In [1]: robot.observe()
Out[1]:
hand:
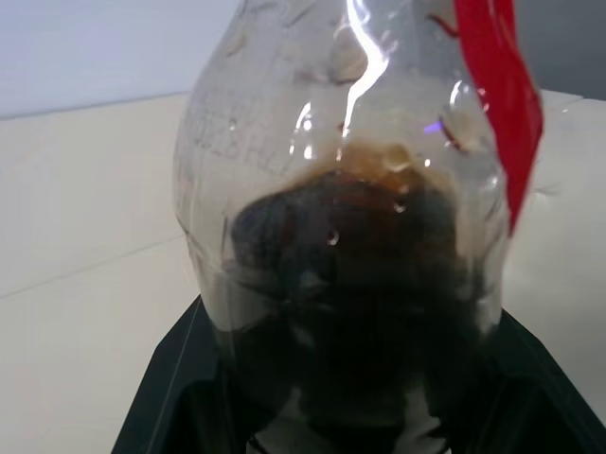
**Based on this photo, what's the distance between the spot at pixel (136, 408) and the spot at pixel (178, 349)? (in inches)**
0.5 in

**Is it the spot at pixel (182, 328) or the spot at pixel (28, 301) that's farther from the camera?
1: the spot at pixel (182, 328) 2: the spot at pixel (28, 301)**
2

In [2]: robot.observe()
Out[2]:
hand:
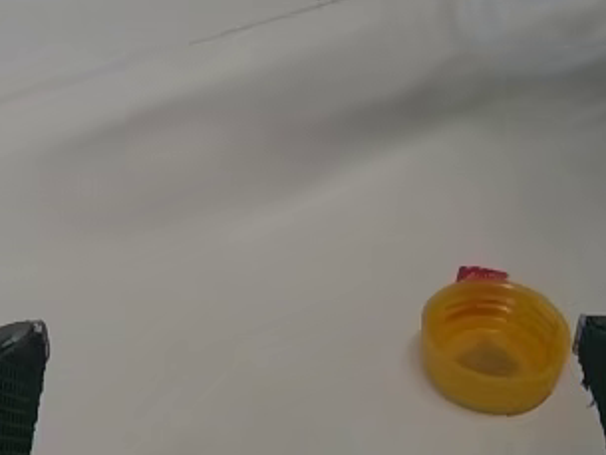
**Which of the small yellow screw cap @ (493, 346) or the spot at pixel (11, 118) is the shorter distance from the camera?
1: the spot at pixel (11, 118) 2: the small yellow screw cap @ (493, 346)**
2

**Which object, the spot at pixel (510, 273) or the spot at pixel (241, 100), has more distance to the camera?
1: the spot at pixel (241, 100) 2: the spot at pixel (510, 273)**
1

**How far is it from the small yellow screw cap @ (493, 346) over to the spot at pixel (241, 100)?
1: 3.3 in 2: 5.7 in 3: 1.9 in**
2

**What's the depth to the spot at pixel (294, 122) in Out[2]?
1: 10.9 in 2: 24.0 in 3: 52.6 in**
1

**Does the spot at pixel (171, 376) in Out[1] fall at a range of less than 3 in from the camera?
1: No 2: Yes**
2

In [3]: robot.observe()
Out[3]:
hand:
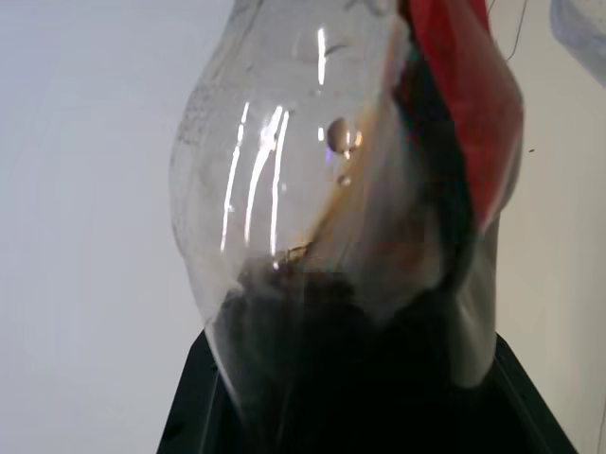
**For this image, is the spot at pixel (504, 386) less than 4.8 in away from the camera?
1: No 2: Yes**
2

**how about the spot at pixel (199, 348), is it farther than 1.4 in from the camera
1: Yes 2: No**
1

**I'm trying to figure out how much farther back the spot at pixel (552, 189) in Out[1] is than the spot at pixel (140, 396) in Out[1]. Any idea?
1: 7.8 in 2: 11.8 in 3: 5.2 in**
1

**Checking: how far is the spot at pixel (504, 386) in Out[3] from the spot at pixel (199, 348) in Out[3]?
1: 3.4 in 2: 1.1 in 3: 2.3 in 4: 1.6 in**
3

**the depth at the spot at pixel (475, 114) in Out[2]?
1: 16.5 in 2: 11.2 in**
2

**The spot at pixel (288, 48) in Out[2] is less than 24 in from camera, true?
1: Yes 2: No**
1

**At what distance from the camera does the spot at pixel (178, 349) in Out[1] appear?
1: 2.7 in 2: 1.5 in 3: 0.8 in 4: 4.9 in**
1

